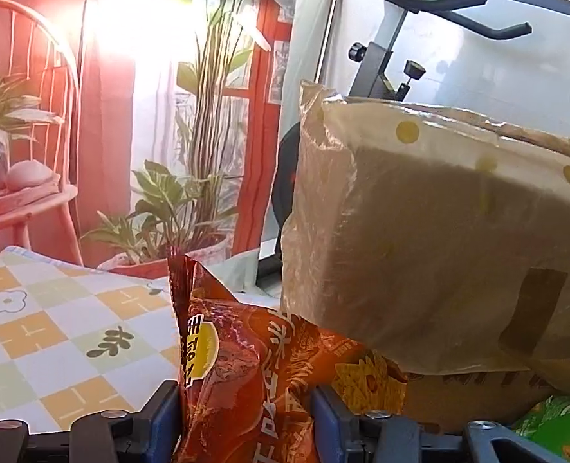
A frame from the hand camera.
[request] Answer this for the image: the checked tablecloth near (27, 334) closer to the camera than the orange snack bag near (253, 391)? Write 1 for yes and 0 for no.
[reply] 0
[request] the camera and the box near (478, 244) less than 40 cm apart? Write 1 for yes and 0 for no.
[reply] 1
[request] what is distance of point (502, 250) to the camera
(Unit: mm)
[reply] 230
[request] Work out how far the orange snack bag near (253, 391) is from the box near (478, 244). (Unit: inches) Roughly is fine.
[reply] 6
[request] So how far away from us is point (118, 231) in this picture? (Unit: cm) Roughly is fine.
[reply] 93
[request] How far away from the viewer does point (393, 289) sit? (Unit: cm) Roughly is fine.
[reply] 24
